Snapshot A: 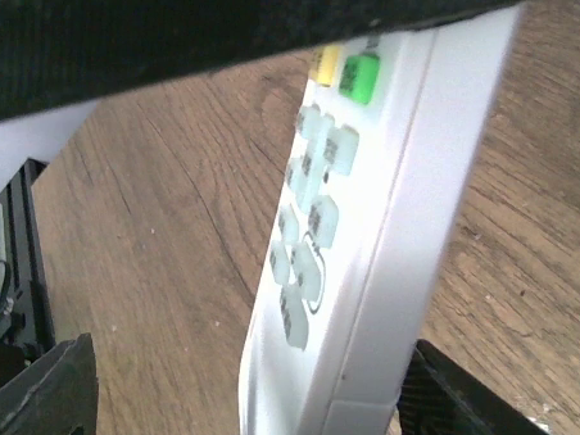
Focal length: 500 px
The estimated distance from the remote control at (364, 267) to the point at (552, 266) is 18.7 centimeters.
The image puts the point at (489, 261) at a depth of 23.5 centimeters.
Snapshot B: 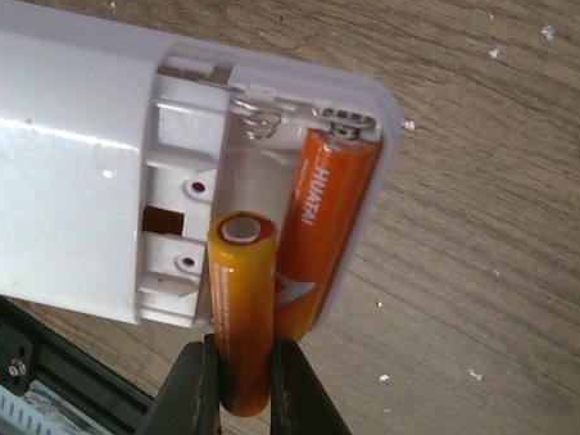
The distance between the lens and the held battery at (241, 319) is 8.3 centimeters.
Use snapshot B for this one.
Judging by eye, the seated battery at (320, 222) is 7.6 centimeters from the camera.
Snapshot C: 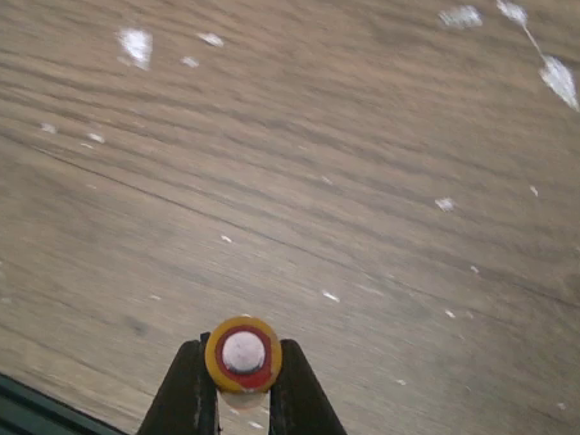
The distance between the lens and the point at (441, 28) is 22.0 centimeters.
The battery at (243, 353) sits 8.2 centimeters from the camera.
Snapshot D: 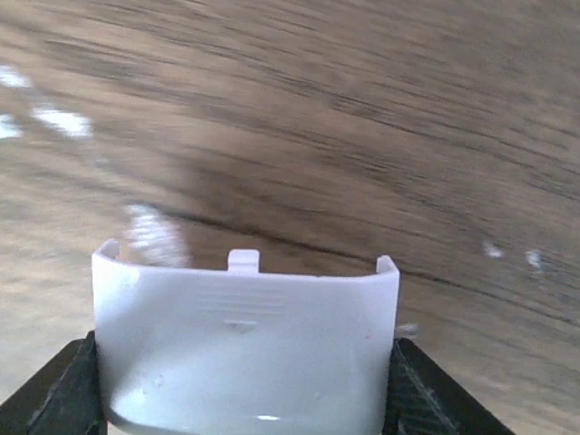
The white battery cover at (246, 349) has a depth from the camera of 8.6 centimeters.
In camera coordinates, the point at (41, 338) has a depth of 12.0 centimeters.
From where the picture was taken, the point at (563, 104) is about 10.5 centimeters away.
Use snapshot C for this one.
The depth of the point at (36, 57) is 27.1 centimeters.
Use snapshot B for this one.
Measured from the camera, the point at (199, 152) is 7.2 centimeters away.
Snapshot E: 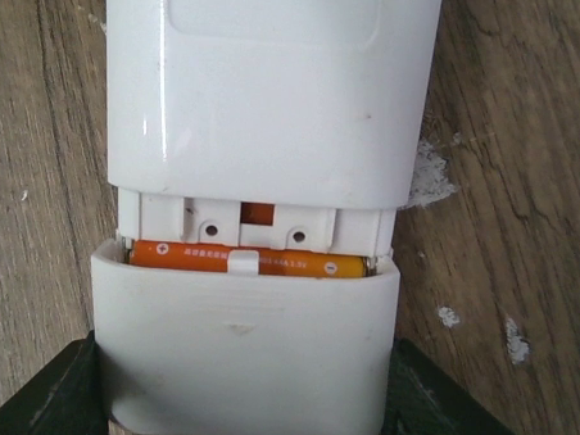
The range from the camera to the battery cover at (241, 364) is 8.6 centimeters.
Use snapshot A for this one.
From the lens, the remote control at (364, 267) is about 6.2 centimeters away.
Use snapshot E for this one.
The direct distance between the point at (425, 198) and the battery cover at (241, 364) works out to 5.8 centimeters.
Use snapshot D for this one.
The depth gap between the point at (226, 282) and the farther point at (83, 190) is 2.9 centimeters.
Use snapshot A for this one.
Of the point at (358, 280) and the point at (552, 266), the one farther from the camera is the point at (552, 266).
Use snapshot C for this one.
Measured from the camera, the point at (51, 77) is 27.3 centimeters away.
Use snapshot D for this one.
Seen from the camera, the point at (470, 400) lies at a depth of 7.1 centimeters.
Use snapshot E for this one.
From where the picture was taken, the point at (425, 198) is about 11.7 centimeters away.
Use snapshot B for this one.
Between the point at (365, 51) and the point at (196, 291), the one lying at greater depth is the point at (365, 51).
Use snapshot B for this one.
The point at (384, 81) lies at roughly 26.1 centimeters from the camera.
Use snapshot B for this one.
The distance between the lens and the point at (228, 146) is 7.4 centimeters.
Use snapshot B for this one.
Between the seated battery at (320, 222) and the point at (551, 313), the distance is 24.0 centimeters.
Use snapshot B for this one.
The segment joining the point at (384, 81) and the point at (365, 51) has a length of 1.8 centimeters.
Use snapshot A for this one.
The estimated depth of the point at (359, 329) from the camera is 6.5 centimeters.
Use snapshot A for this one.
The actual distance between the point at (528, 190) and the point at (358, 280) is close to 20.2 centimeters.
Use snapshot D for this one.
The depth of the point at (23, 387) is 7.1 centimeters.
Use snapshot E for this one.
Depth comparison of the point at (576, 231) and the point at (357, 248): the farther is the point at (576, 231).
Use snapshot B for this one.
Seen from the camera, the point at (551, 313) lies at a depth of 27.1 centimeters.
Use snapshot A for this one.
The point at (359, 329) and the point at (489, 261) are 18.8 centimeters apart.
